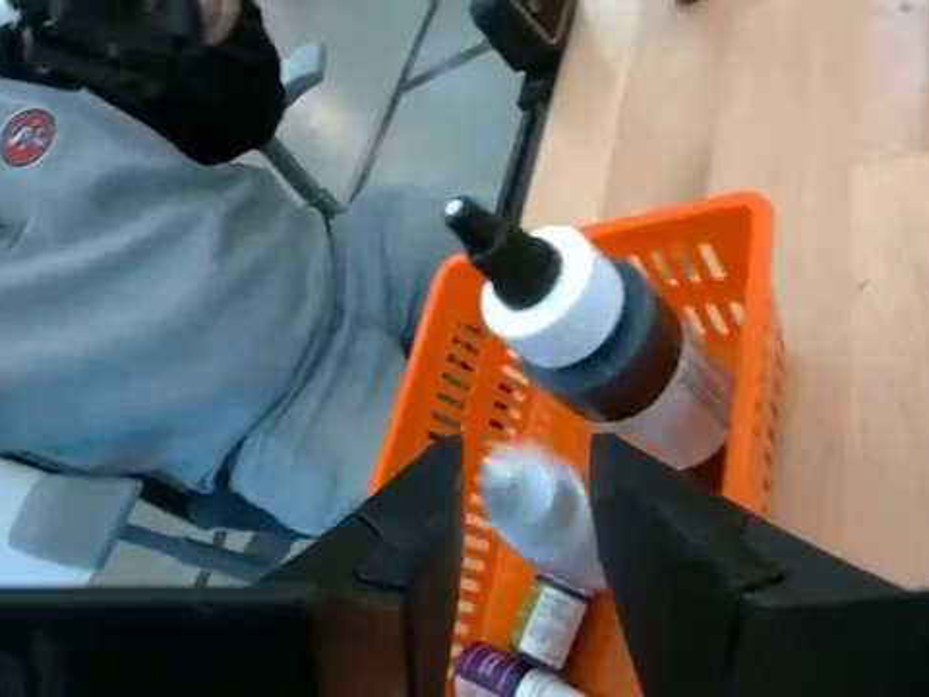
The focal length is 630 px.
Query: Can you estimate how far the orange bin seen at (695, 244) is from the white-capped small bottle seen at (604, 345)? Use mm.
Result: 58
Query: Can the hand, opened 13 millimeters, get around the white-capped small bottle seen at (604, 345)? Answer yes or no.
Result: no
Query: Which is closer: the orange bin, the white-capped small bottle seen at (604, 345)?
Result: white-capped small bottle
